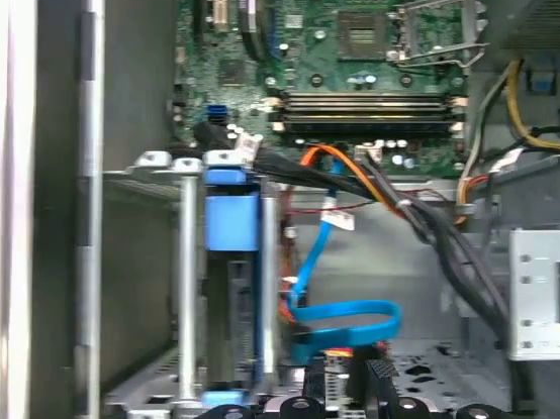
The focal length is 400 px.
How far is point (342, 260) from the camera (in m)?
0.349
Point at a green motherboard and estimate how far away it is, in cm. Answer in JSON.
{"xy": [286, 60], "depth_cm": 33.6}
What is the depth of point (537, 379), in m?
0.218
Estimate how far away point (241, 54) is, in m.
0.336
